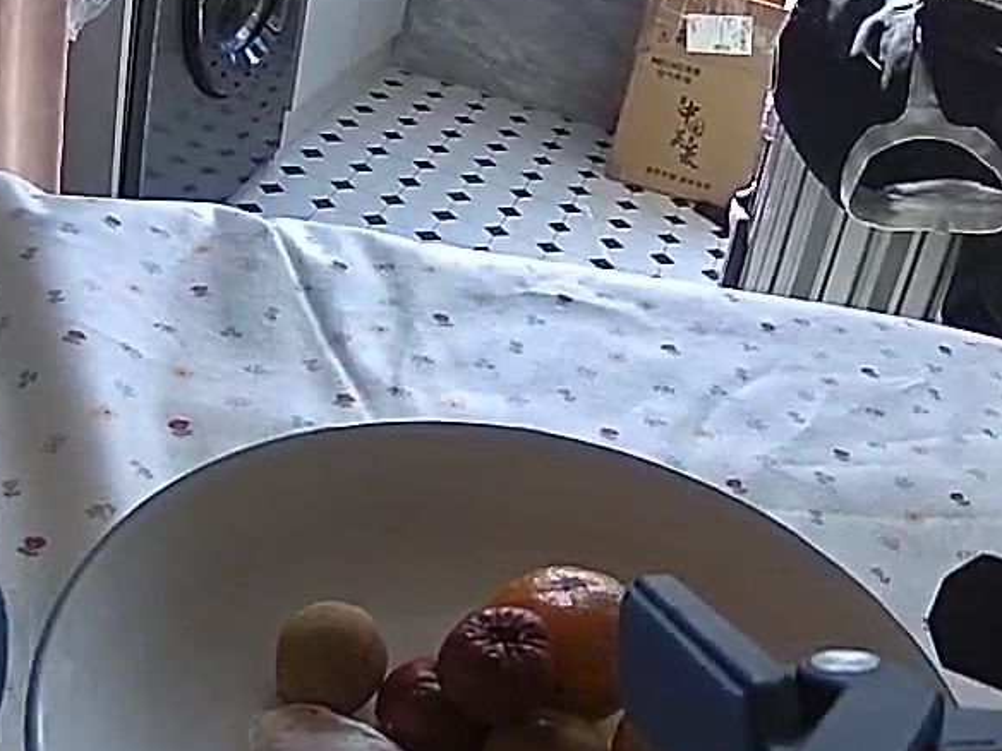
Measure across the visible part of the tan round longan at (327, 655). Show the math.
Physical size ≈ 2.5 cm
Edge pixels: (277, 648), (387, 665)
Size in the image = √((387 − 277)² + (665 − 648)²) = 111 px
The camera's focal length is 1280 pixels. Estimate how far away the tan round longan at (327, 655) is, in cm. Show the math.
Depth = focal length × physical size ÷ size in the image = 1280 × 2.5 ÷ 111 = 28.8 cm
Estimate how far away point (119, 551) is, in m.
0.272
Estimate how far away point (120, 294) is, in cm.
43.1
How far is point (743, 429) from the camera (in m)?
0.424
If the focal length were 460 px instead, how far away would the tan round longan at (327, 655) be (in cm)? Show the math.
Depth = focal length × physical size ÷ size in the image = 460 × 2.5 ÷ 111 = 10.4 cm
